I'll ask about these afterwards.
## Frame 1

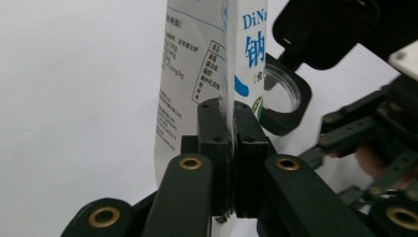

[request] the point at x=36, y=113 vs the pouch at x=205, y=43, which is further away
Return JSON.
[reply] {"value": "point at x=36, y=113"}
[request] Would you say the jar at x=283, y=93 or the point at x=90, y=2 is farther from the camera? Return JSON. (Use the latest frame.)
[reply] {"value": "point at x=90, y=2"}
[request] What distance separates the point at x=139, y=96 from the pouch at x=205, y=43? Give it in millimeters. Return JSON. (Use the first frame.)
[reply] {"value_mm": 194}
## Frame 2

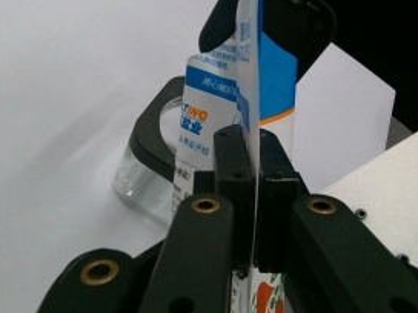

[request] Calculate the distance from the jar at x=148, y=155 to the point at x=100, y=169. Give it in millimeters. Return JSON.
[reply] {"value_mm": 86}
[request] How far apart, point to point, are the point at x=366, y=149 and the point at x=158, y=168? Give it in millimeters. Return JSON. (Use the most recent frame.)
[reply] {"value_mm": 308}
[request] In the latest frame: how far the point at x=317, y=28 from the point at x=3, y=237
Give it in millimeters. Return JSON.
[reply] {"value_mm": 238}
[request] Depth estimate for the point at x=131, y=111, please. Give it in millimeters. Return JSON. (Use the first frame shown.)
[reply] {"value_mm": 276}
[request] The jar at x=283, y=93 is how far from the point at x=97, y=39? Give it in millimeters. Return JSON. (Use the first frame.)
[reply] {"value_mm": 220}
